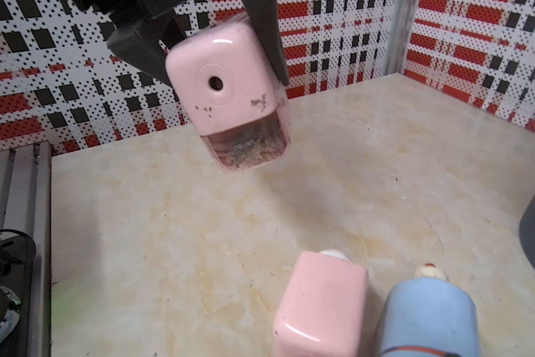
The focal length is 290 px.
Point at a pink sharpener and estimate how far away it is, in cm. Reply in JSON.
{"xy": [318, 317], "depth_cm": 17.7}
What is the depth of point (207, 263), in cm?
30.5
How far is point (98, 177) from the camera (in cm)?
40.1
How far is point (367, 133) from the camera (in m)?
0.50
